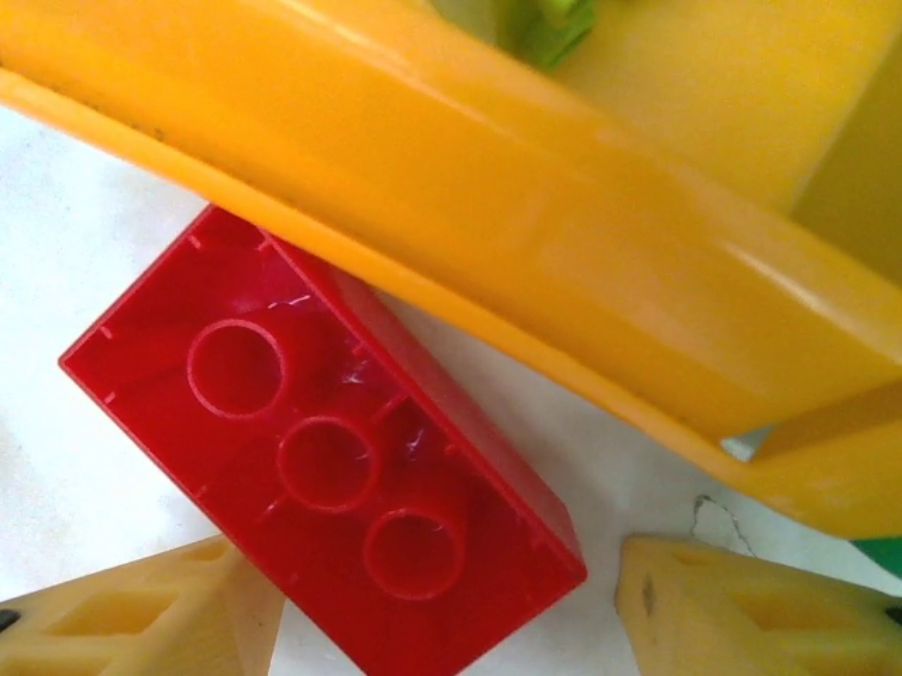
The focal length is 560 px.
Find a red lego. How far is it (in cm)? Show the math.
Location: (251, 365)
Edge pixels: (154, 265), (512, 630)
Span in the image = √((512 − 154)² + (630 − 265)²) = 511 px
Real span ≈ 6.4 cm
Depth = focal length × real span / span in the image = 560 × 6.4 / 511 = 7.0 cm
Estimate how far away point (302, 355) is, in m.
0.072
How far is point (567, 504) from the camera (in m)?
0.090
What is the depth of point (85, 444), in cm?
9.3
